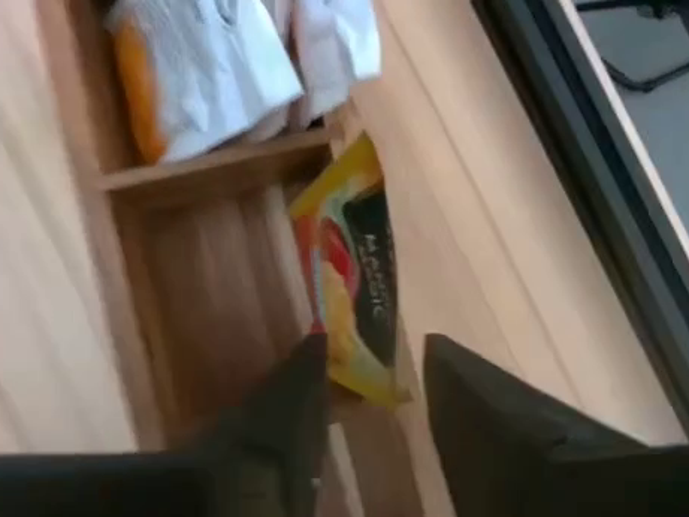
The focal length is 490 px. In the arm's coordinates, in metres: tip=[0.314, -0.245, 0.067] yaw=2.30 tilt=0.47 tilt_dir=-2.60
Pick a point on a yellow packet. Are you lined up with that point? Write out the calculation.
Yellow packet: at (353, 292)
Spot straight below the gripper: (374, 352)
Offset right in the picture ≈ -0.004 m
Offset up in the picture ≈ 0.015 m
Picture right, in the arm's axes = (cos(yaw), sin(yaw)) = (cos(2.30), sin(2.30)) = (-0.666, 0.746)
Picture up, in the arm's axes = (-sin(yaw), cos(yaw)) = (-0.746, -0.666)
Move = offset right × picture right + offset up × picture up = -0.004 × (-0.666, 0.746) + 0.015 × (-0.746, -0.666) = (-0.009, -0.013) m
New position = tip + move = (0.314, -0.245) + (-0.009, -0.013) = (0.305, -0.258) m
Length of the move = √((-0.009)² + (-0.013)²) = 0.016 m
Lined up (within 0.02 m)? 0.016 < 0.02, so yes
